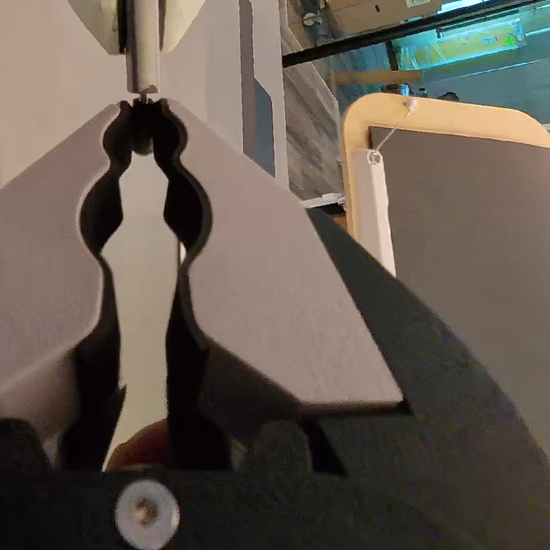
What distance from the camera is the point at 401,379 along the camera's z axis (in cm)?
7.7

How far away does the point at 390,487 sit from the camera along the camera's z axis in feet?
0.219

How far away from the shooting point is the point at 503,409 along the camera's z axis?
0.254ft

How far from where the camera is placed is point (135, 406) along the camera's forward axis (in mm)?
421

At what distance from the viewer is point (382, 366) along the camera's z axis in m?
0.078

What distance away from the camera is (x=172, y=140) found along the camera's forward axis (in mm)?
112

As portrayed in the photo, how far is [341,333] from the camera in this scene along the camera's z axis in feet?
0.263

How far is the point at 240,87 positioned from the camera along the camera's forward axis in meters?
0.685
